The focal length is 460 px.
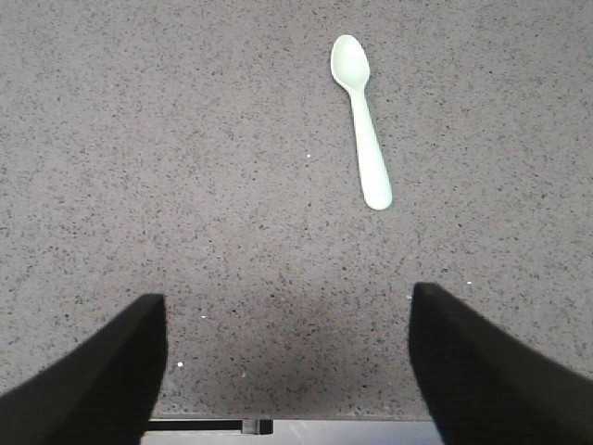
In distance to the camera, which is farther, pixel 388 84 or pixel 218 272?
pixel 388 84

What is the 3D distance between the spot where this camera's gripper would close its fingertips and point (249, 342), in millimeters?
200

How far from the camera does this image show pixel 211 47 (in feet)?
1.319

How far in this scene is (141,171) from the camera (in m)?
0.354

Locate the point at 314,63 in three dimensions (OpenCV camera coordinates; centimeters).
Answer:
(2.4, -12.1, 40.0)

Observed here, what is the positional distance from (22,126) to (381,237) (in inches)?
11.54

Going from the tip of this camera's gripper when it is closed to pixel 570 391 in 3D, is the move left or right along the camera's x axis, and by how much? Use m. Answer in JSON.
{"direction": "right", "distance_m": 0.044}

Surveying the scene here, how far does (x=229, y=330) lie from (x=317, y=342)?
0.060m

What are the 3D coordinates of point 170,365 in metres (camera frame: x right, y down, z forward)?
(-0.076, 0.107, 0.302)

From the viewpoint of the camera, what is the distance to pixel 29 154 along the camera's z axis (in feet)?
1.169

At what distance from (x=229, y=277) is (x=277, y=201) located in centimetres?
6.8

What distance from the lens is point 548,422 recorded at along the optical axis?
6.3 centimetres

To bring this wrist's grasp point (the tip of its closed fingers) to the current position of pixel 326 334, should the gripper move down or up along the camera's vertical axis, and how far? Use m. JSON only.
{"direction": "down", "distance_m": 0.059}

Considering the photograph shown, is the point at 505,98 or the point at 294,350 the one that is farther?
the point at 505,98

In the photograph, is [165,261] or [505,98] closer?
[165,261]

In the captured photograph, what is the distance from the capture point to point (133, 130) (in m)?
0.367

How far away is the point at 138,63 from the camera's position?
0.393m

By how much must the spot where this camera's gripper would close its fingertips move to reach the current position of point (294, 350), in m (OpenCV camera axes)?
(0.005, 0.069, 0.187)

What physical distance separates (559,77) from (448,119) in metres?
0.113

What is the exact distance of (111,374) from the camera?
0.085m

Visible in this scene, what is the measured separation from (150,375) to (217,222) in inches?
9.29

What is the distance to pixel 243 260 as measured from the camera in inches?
12.97

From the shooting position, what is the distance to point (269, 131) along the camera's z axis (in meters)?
0.372

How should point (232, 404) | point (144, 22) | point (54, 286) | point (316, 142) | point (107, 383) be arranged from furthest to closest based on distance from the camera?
point (144, 22) → point (316, 142) → point (54, 286) → point (232, 404) → point (107, 383)

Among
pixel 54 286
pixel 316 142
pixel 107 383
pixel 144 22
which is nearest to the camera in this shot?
pixel 107 383

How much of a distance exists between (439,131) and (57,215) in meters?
0.304

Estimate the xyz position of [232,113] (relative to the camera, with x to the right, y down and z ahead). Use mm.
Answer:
(-45, -73, 377)
